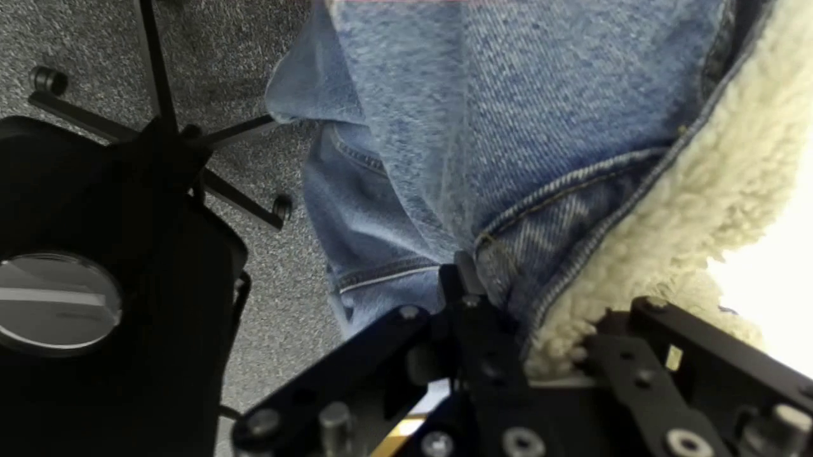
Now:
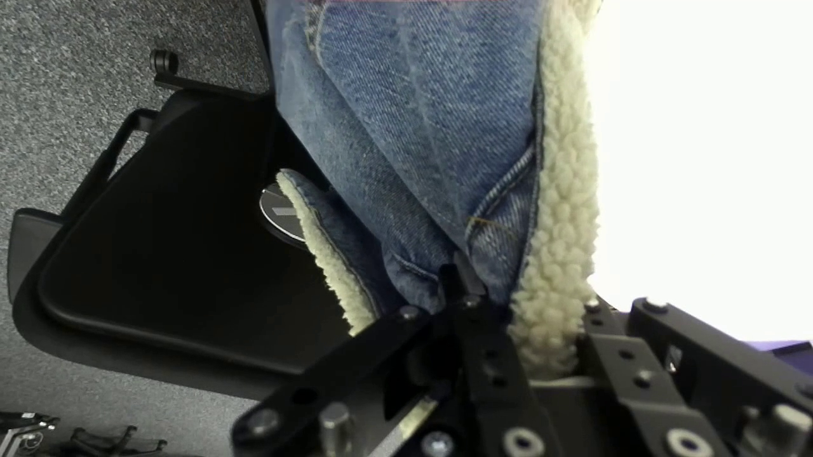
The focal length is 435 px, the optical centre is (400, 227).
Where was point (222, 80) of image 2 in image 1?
[116, 112]
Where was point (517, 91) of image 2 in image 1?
moved
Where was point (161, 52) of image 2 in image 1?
[46, 70]
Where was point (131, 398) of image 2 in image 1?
out of view
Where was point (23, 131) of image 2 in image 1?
out of view
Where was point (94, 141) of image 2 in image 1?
out of view
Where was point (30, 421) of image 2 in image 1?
out of view
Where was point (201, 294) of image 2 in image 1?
out of view
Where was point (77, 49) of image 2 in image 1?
out of view
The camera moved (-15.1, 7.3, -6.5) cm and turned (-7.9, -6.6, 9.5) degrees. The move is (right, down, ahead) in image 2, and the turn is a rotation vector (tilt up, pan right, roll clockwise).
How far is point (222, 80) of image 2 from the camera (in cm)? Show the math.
Same point in image 1: (116, 112)
Lens distortion: small
Corrected for the turn = (116, 112) rotated by (7.9, 6.6, -9.5) degrees = (155, 100)
Disparity in x = 155 − 222 = -67 px
Pixels from centre = 155 − 400 = -245 px
Depth = (focal length × move right − pixels from centre × move ahead) / disparity = (435 × (-15.1) − (-245) × (-6.5)) / (-67) = (-6568.5 − 1592.5) / (-67) = -8161 / (-67) = 121.8 cm
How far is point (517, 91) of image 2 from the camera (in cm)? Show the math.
Same point in image 1: it moved, so can't triangulate
Depth ≈ 11.9 cm
